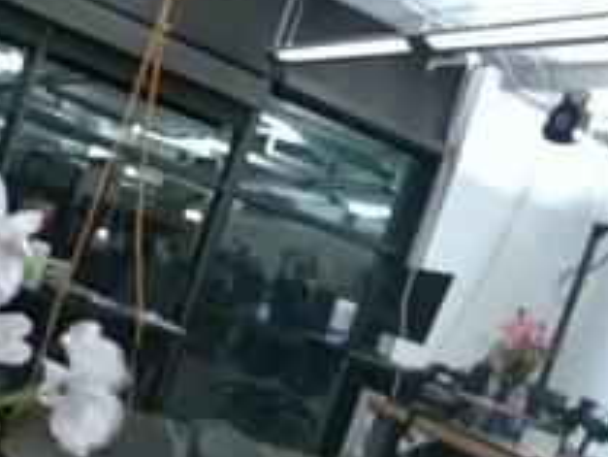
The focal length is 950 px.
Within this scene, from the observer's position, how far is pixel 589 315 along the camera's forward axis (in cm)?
418.7

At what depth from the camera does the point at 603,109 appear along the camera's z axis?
199.57 inches

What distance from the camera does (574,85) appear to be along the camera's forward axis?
5068mm

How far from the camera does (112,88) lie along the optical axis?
14.547 ft

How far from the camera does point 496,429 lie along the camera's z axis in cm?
371.2

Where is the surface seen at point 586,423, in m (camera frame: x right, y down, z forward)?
(1.003, 0.718, 3.672)

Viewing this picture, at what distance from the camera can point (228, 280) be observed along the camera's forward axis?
15.539ft

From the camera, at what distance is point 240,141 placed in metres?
4.73

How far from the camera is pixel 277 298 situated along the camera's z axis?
15.952 ft

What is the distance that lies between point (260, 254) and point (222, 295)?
0.28m

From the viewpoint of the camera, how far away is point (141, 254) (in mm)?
4540

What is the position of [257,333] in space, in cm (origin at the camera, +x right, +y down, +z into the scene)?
(-24.6, 52.9, 482.2)

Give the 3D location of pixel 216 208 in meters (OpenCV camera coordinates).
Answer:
(-0.440, -0.098, 4.698)
